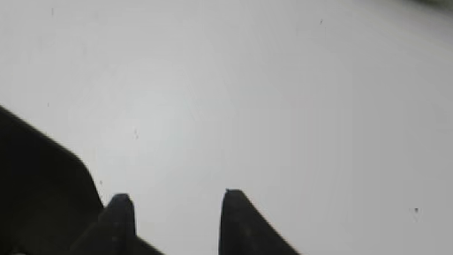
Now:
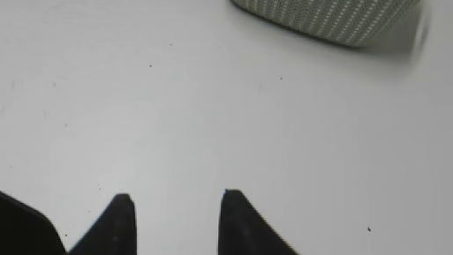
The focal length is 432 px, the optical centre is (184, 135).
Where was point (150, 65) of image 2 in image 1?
[199, 2]
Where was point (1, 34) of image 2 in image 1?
out of view
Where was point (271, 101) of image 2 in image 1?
[328, 56]
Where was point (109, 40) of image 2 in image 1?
out of view
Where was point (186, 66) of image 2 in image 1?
[239, 7]
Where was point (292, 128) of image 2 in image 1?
[348, 88]
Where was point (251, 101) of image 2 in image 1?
[306, 54]
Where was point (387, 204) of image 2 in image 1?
[441, 181]
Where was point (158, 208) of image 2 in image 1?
[196, 161]
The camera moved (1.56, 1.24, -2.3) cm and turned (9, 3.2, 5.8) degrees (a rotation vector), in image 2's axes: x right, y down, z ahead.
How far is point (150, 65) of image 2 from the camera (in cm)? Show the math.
Same point in image 1: (199, 2)
Lens distortion: small
Without the rotation = (199, 2) rotated by (-9, -3.2, -5.8) degrees = (165, 74)
Shift in x = 165 - 150 = 15 px
Pixels from centre = 165 - 184 = -19 px
Depth = (focal length * move right - pixels from centre * move ahead) / shift = (432 * 1.56 - (-19) * (-2.3)) / 15 = (673.92 - 43.7) / 15 = 630.22 / 15 = 42.0 cm
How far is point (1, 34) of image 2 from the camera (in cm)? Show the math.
Same point in image 1: out of view, so can't triangulate
Estimated depth: about 42.8 cm
